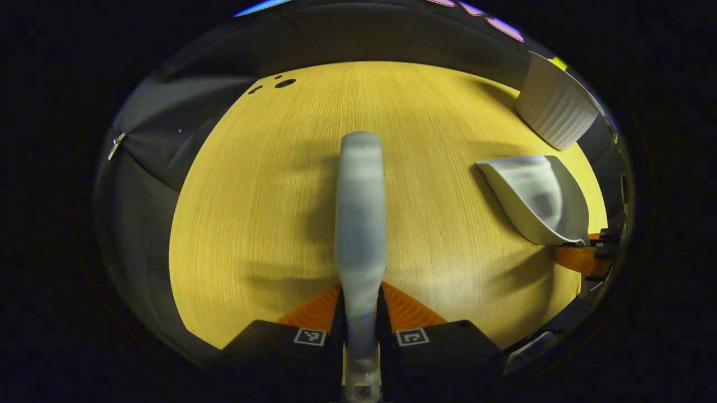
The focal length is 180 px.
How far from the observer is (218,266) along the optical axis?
16.4 centimetres

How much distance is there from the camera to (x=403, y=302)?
0.10 meters

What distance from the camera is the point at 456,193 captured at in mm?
181

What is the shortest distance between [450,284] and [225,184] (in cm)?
31.9

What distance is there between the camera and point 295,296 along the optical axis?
149mm

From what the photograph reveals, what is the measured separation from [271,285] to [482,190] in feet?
0.88

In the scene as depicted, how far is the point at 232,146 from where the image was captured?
0.808ft

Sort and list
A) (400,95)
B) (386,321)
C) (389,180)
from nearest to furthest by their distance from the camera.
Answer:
(386,321)
(389,180)
(400,95)

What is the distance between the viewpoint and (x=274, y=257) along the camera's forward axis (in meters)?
0.17

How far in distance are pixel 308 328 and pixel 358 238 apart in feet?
0.23

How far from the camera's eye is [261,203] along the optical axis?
0.19 m

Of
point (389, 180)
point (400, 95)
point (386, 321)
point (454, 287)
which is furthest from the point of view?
point (400, 95)

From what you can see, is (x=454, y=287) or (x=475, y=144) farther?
(x=475, y=144)

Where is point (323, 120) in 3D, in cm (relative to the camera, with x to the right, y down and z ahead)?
(-5.3, -14.7, 24.4)

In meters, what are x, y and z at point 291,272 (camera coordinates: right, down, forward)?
(-0.067, 0.077, 0.160)

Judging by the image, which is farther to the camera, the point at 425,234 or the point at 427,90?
the point at 427,90

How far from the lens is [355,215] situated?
12.0 centimetres

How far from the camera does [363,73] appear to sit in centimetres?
31.6

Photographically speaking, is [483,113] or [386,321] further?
[483,113]

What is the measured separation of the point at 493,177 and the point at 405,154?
0.378 ft

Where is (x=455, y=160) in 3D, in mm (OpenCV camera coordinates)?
(124, -64, 199)

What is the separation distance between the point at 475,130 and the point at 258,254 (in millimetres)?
366

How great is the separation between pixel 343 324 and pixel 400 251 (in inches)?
3.76
